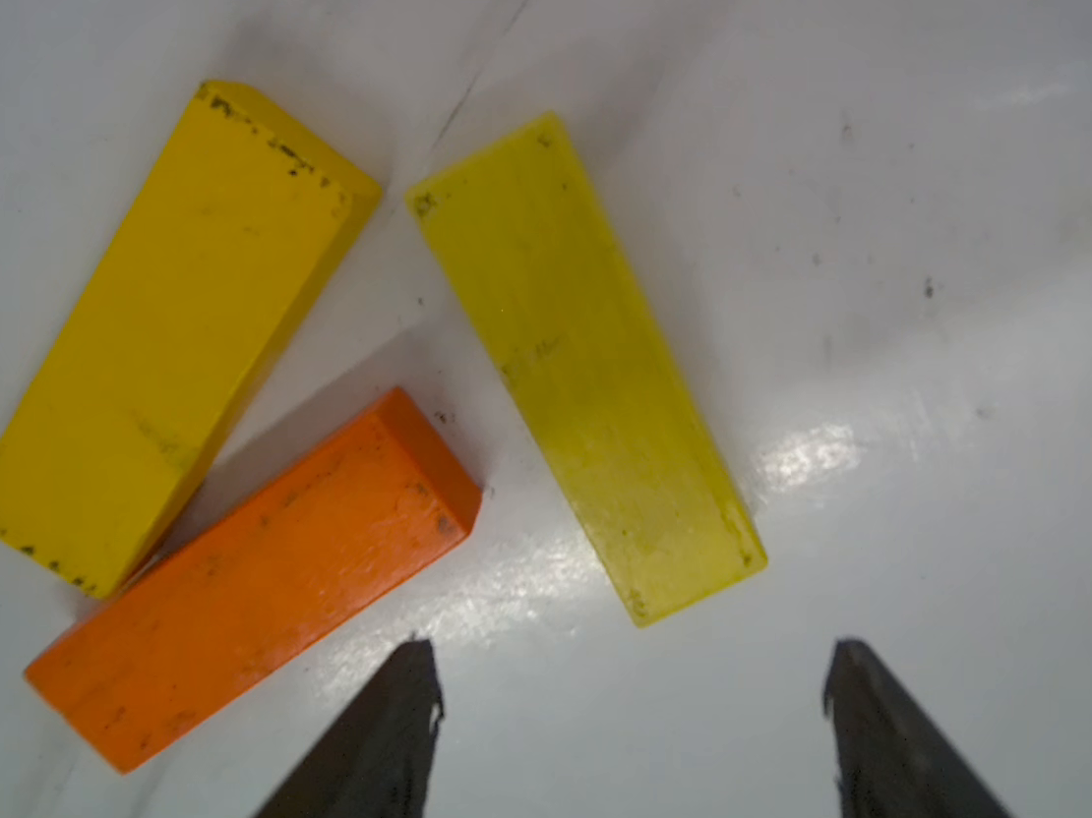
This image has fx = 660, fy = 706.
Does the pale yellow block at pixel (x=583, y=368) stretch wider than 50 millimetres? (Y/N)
N
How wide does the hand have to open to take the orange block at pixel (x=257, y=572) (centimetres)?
2.8 centimetres
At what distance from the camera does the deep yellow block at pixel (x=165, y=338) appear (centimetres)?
The camera is 11.3 centimetres from the deep yellow block at pixel (x=165, y=338).
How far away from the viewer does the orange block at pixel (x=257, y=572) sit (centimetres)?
About 12.4 centimetres from the camera.
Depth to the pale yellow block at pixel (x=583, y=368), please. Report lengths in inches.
I'd estimate 4.5 inches.
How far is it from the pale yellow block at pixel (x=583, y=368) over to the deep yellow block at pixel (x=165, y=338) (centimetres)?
Approximately 7.2 centimetres.
